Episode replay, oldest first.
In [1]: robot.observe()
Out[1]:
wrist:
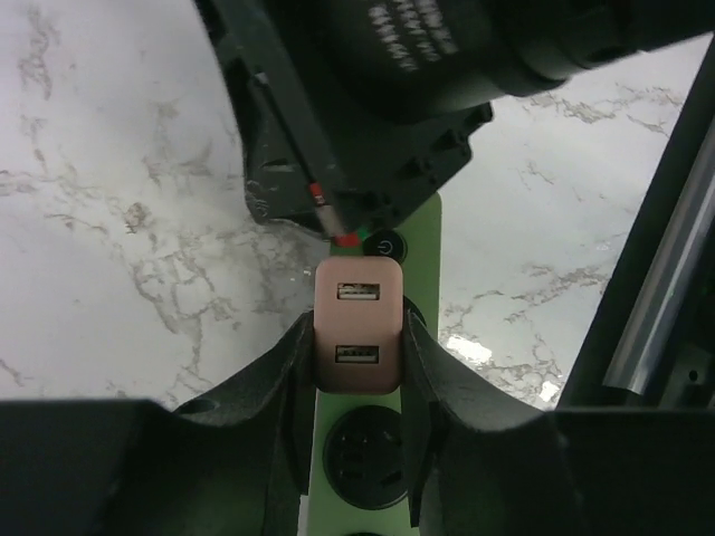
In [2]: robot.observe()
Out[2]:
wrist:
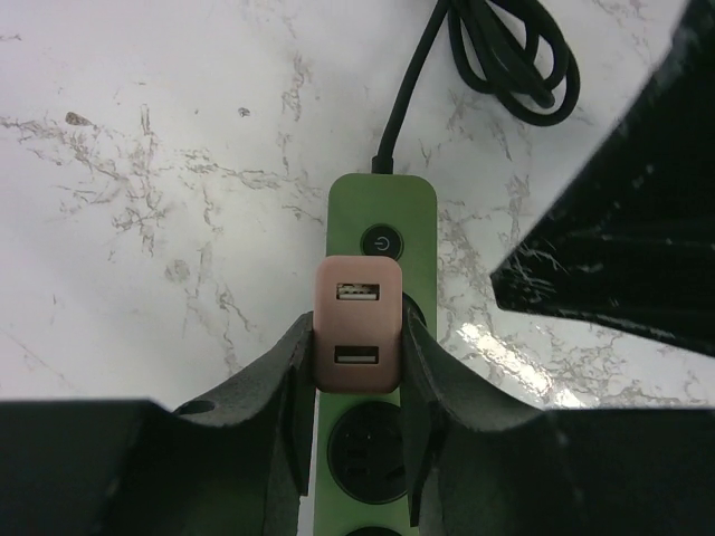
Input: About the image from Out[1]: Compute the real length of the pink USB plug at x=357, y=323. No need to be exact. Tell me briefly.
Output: Estimated 4 centimetres.
